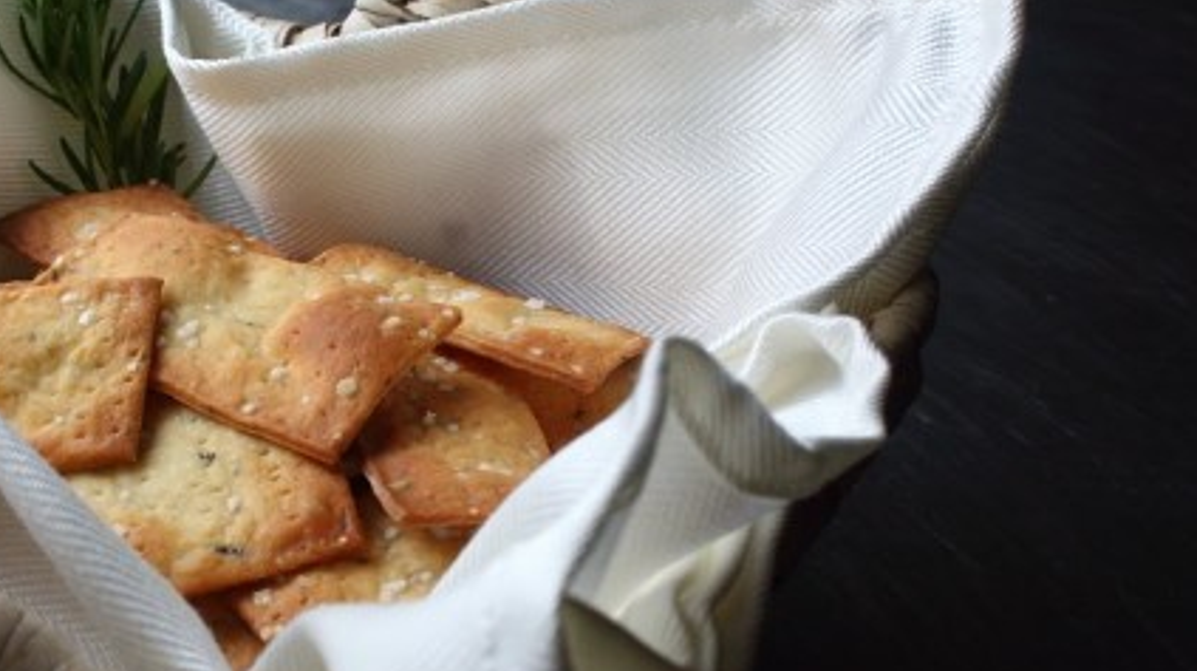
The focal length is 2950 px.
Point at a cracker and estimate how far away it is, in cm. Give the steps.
Position in the image: (264, 332)
Edges: (72, 250), (389, 386)
Size in the image = √((389 - 72)² + (386 - 250)²) = 345 px
True size ≈ 6.6 cm
Depth = focal length × true size / size in the image = 2950 × 6.6 / 345 = 56.4 cm
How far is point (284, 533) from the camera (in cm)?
53.3
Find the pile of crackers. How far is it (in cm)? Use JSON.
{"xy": [267, 400], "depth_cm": 55.4}
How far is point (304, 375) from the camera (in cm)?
55.6
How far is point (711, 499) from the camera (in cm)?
46.4
